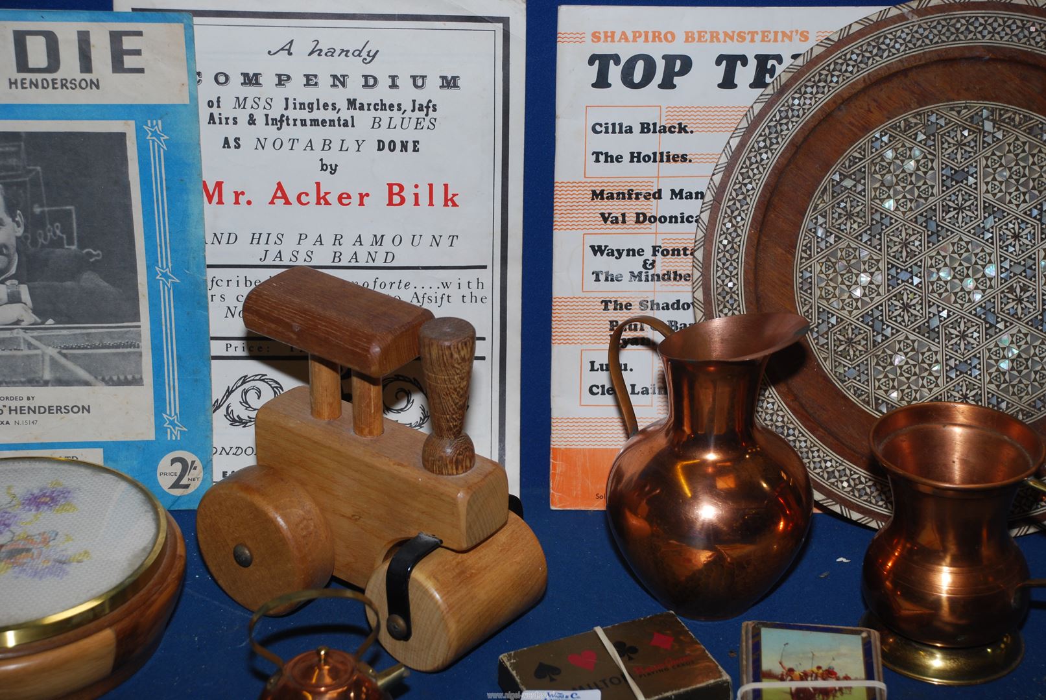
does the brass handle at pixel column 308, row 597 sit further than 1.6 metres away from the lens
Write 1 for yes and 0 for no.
0

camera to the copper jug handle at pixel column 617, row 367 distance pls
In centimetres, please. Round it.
75 centimetres

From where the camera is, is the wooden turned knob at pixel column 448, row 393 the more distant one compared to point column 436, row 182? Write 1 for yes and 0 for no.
0

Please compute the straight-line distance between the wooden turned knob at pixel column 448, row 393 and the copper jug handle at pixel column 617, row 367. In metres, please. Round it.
0.11 metres

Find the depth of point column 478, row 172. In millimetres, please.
779 millimetres

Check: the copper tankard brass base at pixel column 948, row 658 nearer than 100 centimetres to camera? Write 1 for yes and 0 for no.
1

